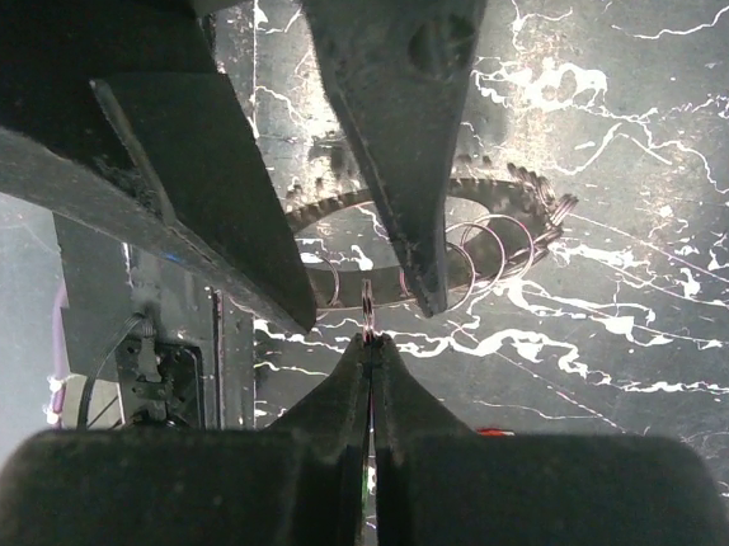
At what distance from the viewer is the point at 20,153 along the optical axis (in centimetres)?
6.3

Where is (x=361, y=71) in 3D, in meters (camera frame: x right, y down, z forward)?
(0.000, -0.024, 0.059)

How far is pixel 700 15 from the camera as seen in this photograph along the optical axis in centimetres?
25.2

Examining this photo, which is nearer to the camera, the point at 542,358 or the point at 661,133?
the point at 661,133

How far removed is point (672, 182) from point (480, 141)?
0.378 ft

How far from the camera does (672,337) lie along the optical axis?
32.6 cm

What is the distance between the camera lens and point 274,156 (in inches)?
12.60

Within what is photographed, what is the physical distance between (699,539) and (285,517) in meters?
0.03

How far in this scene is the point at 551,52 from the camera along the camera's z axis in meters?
0.27

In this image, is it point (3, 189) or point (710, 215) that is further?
point (710, 215)

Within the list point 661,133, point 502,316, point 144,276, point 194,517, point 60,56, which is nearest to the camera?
point 194,517

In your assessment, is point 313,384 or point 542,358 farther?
point 313,384

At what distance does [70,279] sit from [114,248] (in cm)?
5.3

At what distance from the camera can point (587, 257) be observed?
0.31 m

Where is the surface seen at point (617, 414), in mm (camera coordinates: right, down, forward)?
(186, 104, 357)

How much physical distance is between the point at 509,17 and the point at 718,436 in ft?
1.06

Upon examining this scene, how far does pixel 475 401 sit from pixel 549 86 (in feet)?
0.73

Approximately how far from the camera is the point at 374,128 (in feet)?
0.23

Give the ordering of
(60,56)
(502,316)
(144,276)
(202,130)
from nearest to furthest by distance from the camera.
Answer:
(60,56) → (202,130) → (502,316) → (144,276)

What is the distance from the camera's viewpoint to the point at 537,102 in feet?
0.92

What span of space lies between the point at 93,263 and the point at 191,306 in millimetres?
78

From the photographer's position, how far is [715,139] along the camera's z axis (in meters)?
0.27

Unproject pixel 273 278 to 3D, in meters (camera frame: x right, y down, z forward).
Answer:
(-0.021, 0.001, 0.114)
